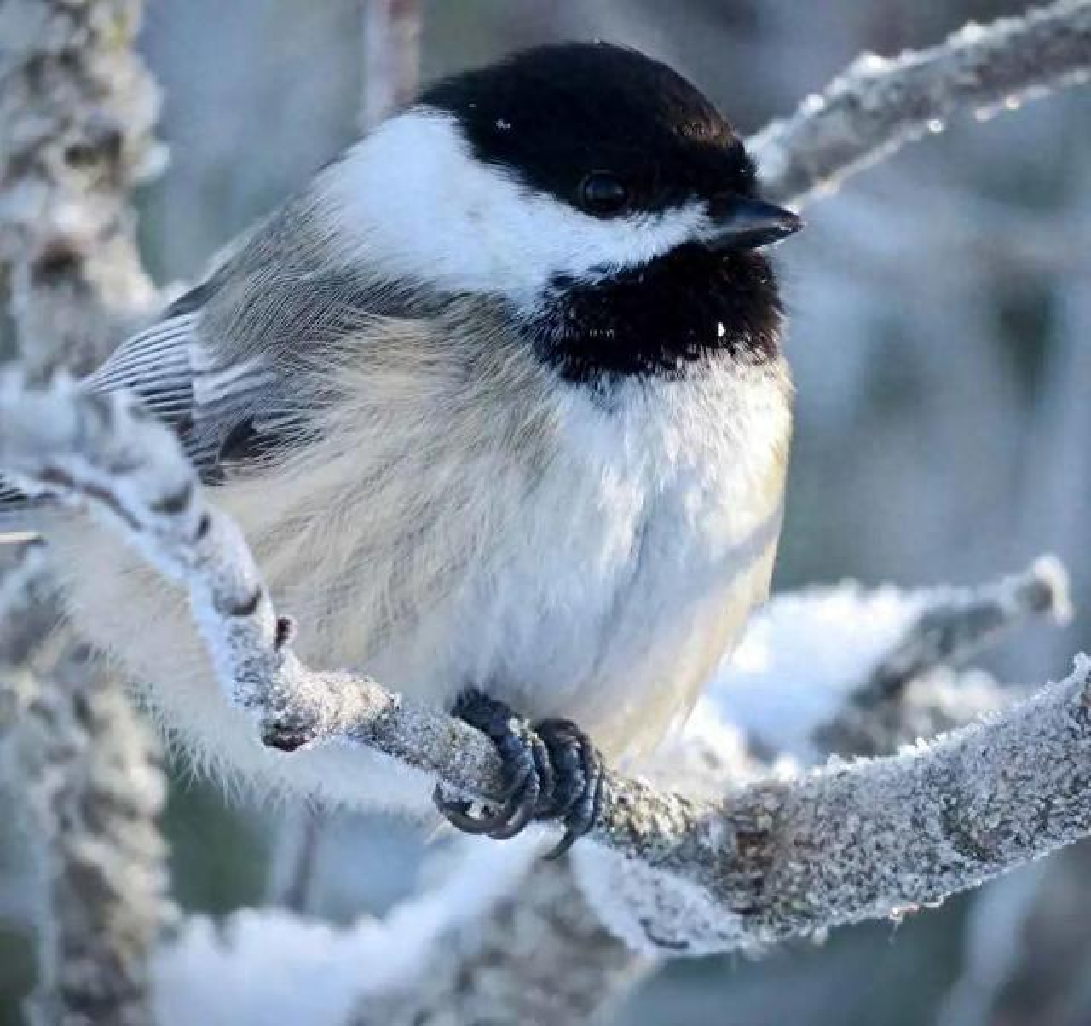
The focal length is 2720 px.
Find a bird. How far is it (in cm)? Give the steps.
Location: (479, 430)
Edge pixels: (275, 784), (677, 75)
Apparent span = sqrt((677 - 275)**2 + (784 - 75)**2) = 815 px
Physical span ~ 7.5 cm
Distance = focal length * physical span / apparent span = 2720 * 7.5 / 815 = 25.0 cm
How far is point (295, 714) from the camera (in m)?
0.197
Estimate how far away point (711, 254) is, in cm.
25.1
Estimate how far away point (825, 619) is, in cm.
31.0
